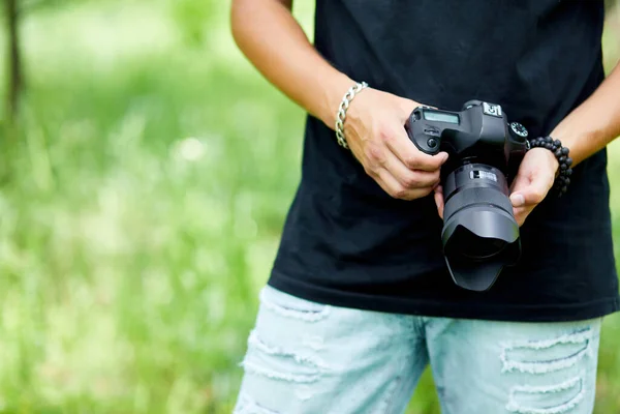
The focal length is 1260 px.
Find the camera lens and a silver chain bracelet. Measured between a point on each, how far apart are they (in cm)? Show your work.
Camera lens: at (478, 226), depth: about 134.3 cm
Silver chain bracelet: at (343, 111), depth: about 148.1 cm
Offset across the image: about 19.4 cm
Depth offset = 148.1 - 134.3 = 13.8 cm
Distance = sqrt(offset across the image^2 + depth offset^2) = sqrt(19.4^2 + 13.8^2) = 23.8 cm
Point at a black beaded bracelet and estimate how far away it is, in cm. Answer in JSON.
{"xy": [560, 158], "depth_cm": 145.0}
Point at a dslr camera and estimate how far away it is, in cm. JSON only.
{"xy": [473, 185], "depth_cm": 138.4}
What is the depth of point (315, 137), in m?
1.598
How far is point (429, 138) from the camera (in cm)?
139.9
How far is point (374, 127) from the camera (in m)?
1.436
